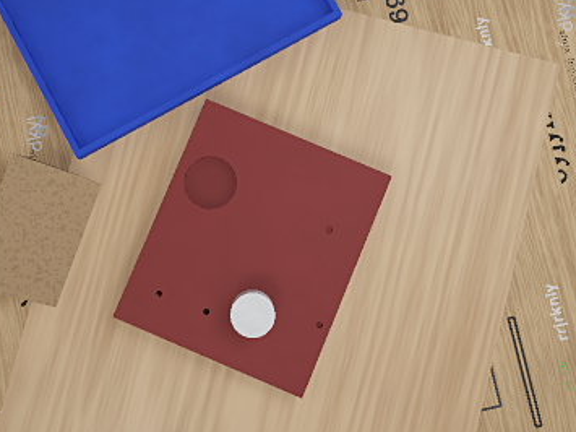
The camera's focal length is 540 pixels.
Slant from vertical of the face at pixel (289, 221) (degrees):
90
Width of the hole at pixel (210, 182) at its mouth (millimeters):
46
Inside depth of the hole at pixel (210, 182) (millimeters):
6
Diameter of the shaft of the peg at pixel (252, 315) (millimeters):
36
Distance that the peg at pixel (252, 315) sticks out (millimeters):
19
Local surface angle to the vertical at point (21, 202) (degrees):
65
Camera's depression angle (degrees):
85
